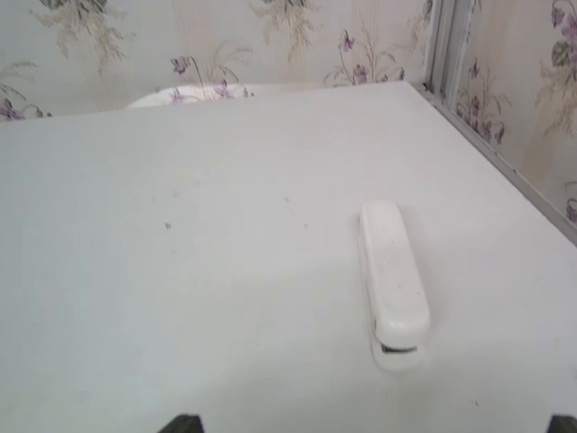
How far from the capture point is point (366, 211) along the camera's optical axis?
9.27 inches

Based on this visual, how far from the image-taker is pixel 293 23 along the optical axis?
0.454 m

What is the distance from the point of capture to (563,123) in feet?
1.035

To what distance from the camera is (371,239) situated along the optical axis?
0.213 m

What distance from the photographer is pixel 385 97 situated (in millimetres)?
475

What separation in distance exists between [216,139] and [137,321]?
221 mm

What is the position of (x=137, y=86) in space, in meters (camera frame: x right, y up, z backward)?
(-0.169, 0.141, -0.474)

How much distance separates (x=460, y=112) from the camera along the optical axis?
1.583 ft

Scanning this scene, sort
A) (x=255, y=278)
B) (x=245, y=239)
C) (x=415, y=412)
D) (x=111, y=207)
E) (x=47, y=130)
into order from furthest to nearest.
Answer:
(x=47, y=130), (x=111, y=207), (x=245, y=239), (x=255, y=278), (x=415, y=412)

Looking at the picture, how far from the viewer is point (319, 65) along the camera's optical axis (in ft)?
1.592

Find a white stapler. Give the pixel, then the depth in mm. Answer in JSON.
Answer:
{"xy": [392, 272], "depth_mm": 190}

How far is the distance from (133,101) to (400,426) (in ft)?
1.481

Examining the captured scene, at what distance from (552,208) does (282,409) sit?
0.337m

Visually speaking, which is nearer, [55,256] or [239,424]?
[239,424]

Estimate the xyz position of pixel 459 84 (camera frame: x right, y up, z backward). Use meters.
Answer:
(0.242, 0.174, -0.475)

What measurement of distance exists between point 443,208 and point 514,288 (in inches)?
3.55

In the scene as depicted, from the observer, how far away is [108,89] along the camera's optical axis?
47.3 centimetres

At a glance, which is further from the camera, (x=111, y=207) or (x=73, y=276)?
(x=111, y=207)
